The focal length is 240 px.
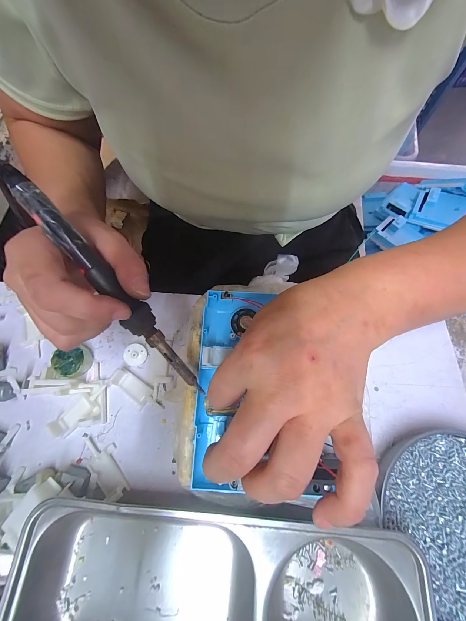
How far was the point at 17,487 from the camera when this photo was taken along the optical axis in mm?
204

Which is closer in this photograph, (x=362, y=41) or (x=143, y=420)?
(x=362, y=41)

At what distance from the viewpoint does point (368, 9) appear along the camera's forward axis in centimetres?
12.2

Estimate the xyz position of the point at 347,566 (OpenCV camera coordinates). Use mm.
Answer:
(91, 203, 191)

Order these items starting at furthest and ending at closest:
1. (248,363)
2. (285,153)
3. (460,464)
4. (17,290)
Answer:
(460,464) → (285,153) → (17,290) → (248,363)

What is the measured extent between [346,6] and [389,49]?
34 mm

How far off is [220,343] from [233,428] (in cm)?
11.5

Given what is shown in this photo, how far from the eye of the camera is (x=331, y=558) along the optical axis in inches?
7.60

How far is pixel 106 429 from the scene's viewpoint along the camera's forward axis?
232mm

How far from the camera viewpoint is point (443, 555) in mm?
189

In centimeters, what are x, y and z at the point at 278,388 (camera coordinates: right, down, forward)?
(2.3, 3.9, 12.1)

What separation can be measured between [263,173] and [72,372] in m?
0.255

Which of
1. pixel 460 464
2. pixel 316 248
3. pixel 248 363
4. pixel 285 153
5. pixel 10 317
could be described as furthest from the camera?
pixel 316 248

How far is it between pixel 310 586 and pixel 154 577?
0.402 ft

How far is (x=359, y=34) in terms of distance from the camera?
0.433 feet

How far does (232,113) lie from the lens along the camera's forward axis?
173 millimetres

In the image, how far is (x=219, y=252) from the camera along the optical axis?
33.3 centimetres

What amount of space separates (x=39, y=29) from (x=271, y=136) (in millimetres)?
180

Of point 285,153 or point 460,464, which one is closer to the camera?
point 285,153

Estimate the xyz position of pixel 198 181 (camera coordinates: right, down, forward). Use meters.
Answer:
(-0.030, -0.114, 0.212)

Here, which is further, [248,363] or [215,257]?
[215,257]

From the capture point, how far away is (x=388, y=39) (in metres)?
0.135

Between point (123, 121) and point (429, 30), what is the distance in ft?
0.659
